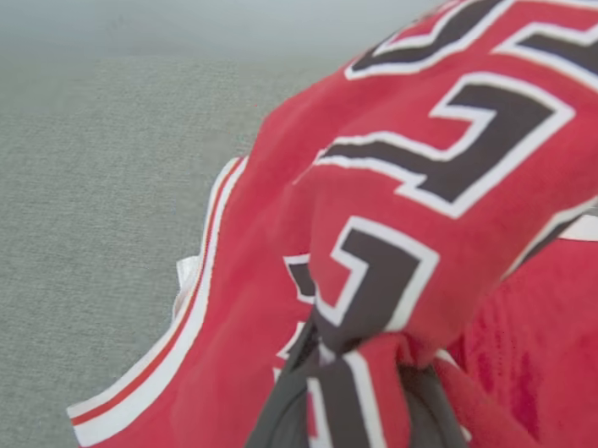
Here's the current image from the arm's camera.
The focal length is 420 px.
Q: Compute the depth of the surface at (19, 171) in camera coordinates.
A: about 30.3 centimetres
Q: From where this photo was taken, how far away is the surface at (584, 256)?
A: about 18.3 centimetres
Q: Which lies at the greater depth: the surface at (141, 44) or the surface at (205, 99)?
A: the surface at (141, 44)
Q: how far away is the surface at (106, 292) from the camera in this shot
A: about 24.2 centimetres
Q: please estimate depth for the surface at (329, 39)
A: about 57.9 centimetres
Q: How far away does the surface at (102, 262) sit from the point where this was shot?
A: about 25.1 centimetres
